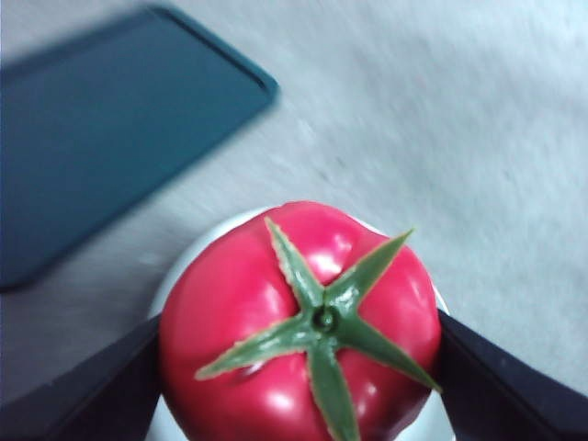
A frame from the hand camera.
Operator: Checking: how far is point (x=514, y=101) from my camera right now, in meters?
Robot: About 0.467 m.
Operator: hey which is further back, point (x=356, y=412) or point (x=24, y=253)
Robot: Point (x=24, y=253).
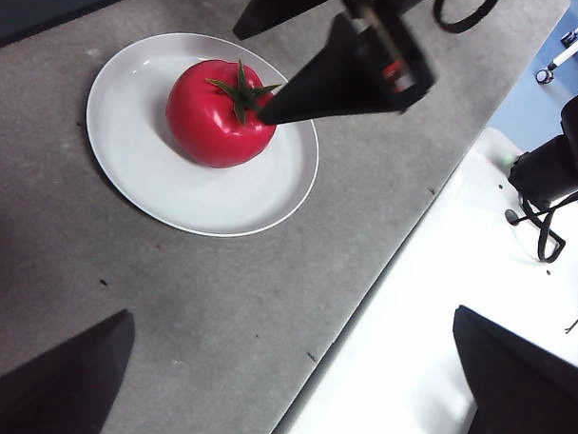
Operator: Checking: how far is point (x=485, y=387) from my camera right now, in meters?
Robot: About 0.103 m.
Operator: hey which is further back, point (x=29, y=259) or point (x=521, y=168)
Robot: Point (x=521, y=168).
